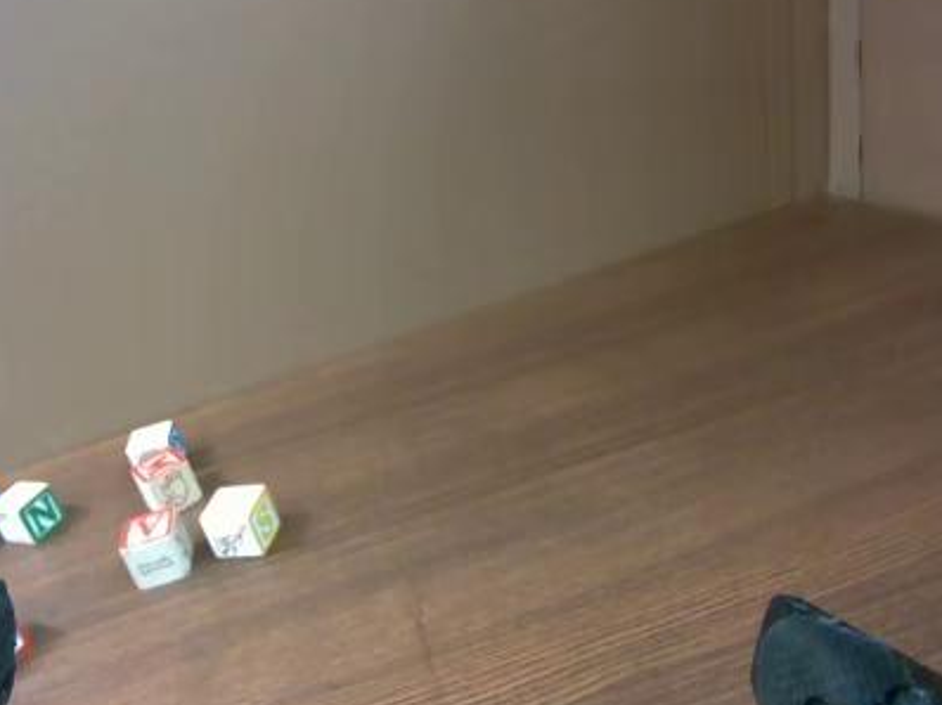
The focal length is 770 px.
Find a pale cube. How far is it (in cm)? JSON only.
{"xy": [237, 519], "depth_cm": 42.4}
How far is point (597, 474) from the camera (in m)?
0.422
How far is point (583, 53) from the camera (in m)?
0.599
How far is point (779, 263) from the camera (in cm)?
59.0
